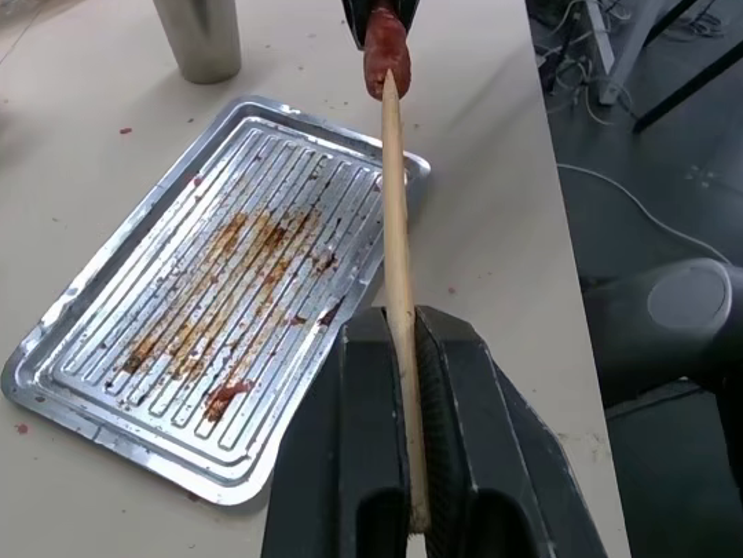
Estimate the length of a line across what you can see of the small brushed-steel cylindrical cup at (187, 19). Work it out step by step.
True size: about 4.7 cm
Edges: (162, 23), (235, 14)
Apparent size = sqrt((235 - 162)^2 + (23 - 14)^2) = 74 px
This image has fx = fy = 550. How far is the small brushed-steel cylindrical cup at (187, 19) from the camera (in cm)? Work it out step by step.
Depth = focal length * true size / apparent size = 550 * 4.7 / 74 = 34.9 cm
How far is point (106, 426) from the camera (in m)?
0.230
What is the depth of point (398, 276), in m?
0.100
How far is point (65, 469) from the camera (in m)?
0.223
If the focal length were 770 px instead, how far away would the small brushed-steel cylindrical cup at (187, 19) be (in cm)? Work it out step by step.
Depth = focal length * true size / apparent size = 770 * 4.7 / 74 = 48.9 cm
